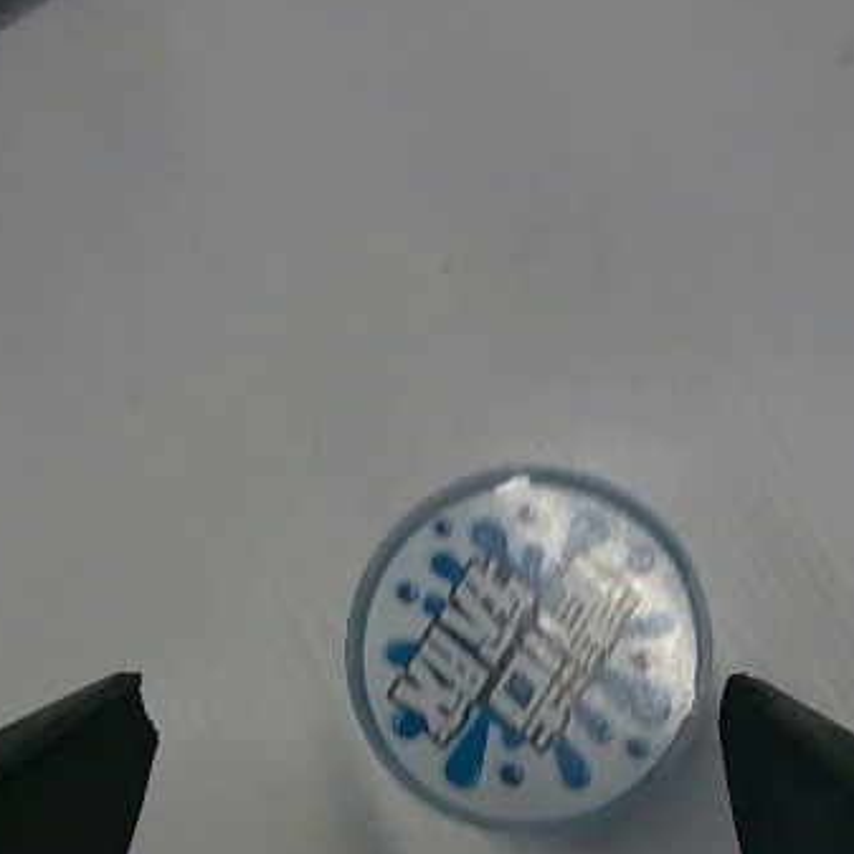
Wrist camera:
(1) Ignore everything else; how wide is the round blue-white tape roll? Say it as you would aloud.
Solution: six centimetres
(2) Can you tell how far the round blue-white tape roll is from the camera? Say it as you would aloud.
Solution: seventeen centimetres
